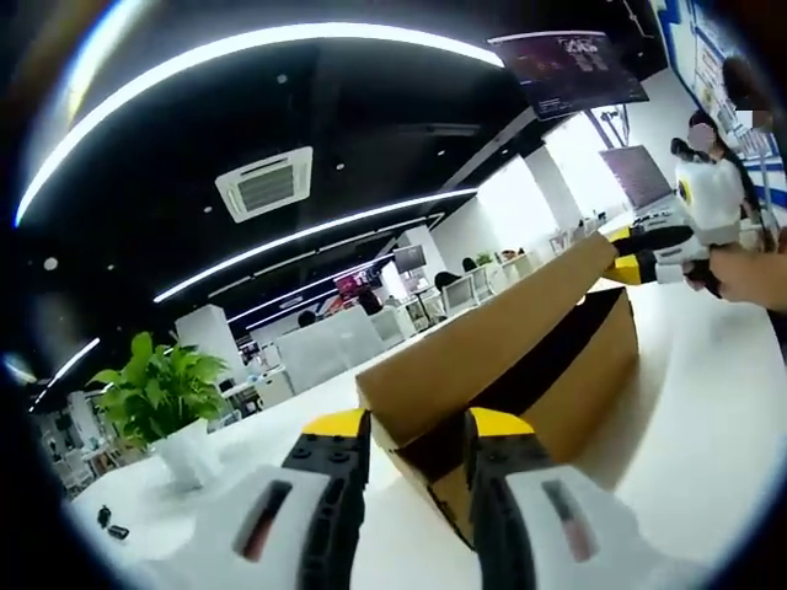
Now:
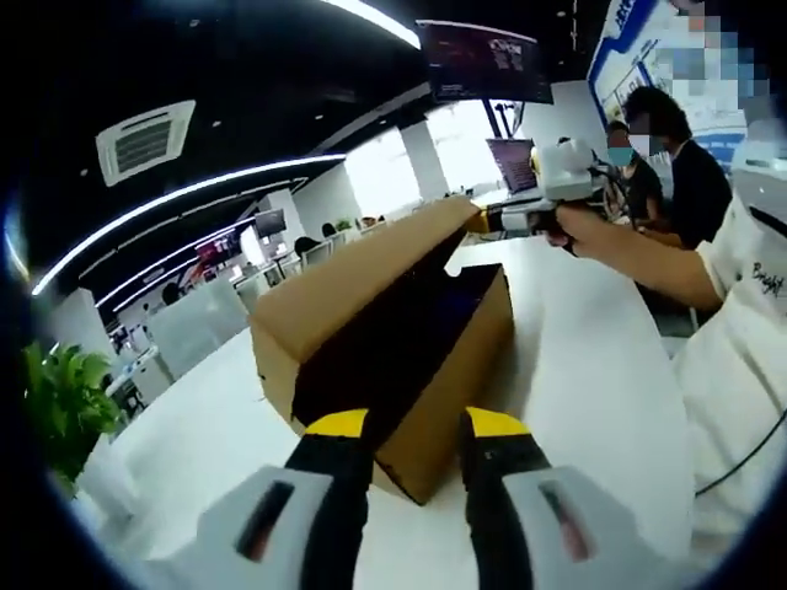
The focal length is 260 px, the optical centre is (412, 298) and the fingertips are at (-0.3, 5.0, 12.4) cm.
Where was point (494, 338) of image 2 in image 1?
[613, 372]
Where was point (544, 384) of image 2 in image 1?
[661, 420]
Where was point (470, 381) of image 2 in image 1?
[575, 419]
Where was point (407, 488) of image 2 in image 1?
[459, 523]
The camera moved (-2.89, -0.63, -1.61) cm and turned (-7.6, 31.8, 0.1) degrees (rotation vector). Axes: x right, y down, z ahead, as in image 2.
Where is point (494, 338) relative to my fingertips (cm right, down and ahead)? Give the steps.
Same point in image 1: (613, 372)
Lens distortion: too large to triangulate
Depth by eye ≈ 29.1 cm
Right of the camera ≈ 9.7 cm
Down from the camera ≈ 4.7 cm
Offset = (right, down, depth) − fingertips = (9.7, 4.7, 29.1) − (-0.3, 5.0, 12.4) = (10.0, -0.3, 16.7) cm
Between the fingers? no
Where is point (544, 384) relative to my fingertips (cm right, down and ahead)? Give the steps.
Same point in image 1: (661, 420)
Lens distortion: too large to triangulate
Depth by eye ≈ 23.9 cm
Right of the camera ≈ 14.0 cm
Down from the camera ≈ 9.0 cm
Offset = (right, down, depth) − fingertips = (14.0, 9.0, 23.9) − (-0.3, 5.0, 12.4) = (14.3, 4.0, 11.5) cm
Between the fingers? no
